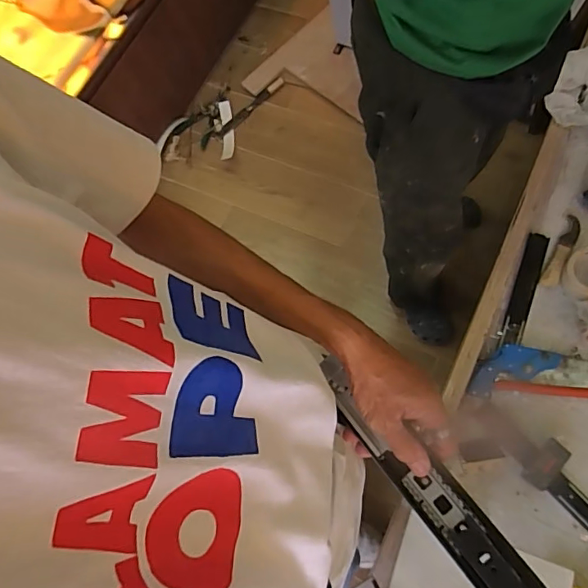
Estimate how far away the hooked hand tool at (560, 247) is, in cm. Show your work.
Edges: (576, 216), (547, 287)
Physical size across the line of sight ≈ 16.6 cm
Apparent size = √((576 - 547)² + (287 - 216)²) = 77 px
Focal length ≈ 480 px
Distance from the camera = focal length × physical size / apparent size = 480 × 16.6 / 77 = 103.5 cm
